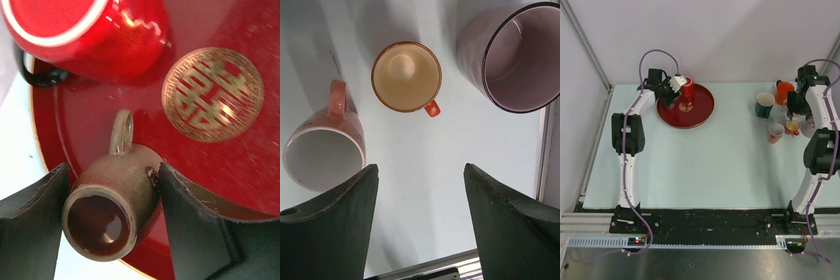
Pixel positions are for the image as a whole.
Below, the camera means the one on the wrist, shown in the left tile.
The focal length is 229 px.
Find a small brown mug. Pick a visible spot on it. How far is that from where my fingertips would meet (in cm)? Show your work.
Where the fingertips would meet: at (115, 168), depth ≈ 14.9 cm
Small brown mug: at (116, 187), depth ≈ 10.9 cm
Ahead = object depth - fingertip depth = 10.9 - 14.9 = -4.0 cm
Right of the fingertips ≈ 0.1 cm
Down from the fingertips ≈ 0.4 cm
Total distance = sqrt(ahead^2 + right^2 + down^2) = sqrt((-4.0)^2 + 0.1^2 + 0.4^2) = 4.0 cm
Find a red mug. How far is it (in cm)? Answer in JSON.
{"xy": [122, 41], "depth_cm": 12.9}
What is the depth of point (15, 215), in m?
0.07
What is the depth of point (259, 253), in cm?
5.1
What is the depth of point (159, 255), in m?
0.20
